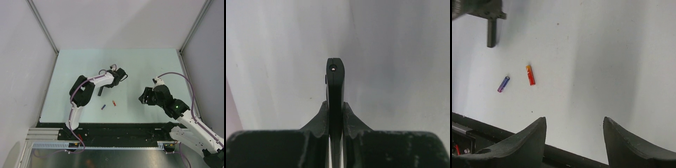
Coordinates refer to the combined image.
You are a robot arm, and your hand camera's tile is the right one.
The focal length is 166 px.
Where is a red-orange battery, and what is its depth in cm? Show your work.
Location: (530, 74)
Edge pixels: (528, 65), (532, 85)
Size in the image = √((532 - 528)² + (85 - 65)²) = 20 px
Real size ≈ 4.4 cm
Distance from the camera = focal length × real size / size in the image = 166 × 4.4 / 20 = 36.5 cm
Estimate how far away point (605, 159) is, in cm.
30.4
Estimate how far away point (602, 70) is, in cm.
29.5
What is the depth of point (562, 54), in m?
0.33
